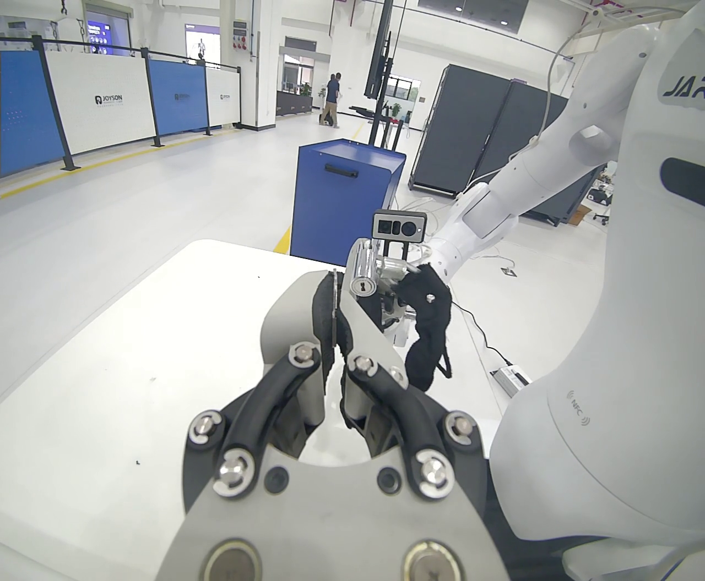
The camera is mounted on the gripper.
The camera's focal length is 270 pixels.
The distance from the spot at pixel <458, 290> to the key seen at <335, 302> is 2.175 meters.
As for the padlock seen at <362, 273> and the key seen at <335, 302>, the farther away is the padlock.
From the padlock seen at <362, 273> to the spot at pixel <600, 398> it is 0.268 meters.
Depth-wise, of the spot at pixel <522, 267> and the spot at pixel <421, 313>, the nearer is the spot at pixel <421, 313>.
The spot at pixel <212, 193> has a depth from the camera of 2.632 meters.
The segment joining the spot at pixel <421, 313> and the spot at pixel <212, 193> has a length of 2.954 meters.
